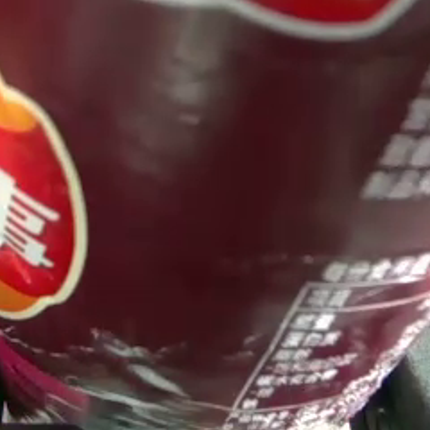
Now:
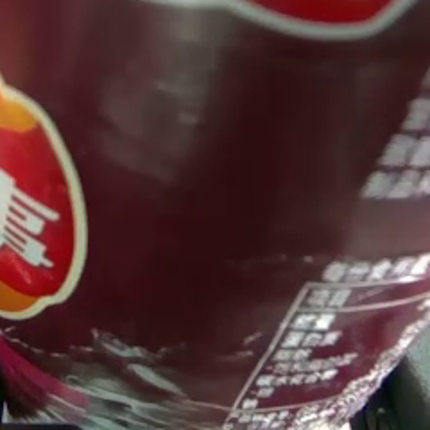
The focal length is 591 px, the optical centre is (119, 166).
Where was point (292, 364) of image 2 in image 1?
on the gripper
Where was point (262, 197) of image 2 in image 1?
on the gripper
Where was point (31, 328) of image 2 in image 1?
on the gripper
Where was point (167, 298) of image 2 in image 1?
on the gripper
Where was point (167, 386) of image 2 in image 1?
on the gripper
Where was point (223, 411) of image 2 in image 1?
on the gripper
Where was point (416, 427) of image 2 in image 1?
on the gripper
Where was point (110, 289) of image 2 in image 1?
on the gripper
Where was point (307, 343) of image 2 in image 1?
on the gripper
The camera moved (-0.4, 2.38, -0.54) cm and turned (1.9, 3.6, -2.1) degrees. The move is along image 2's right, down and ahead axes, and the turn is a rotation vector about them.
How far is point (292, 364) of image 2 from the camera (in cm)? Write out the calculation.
In image 1: it moves with the camera, so can't triangulate
Estimated depth: about 6.3 cm
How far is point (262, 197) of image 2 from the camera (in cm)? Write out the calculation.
In image 1: it moves with the camera, so can't triangulate
Estimated depth: about 4.8 cm
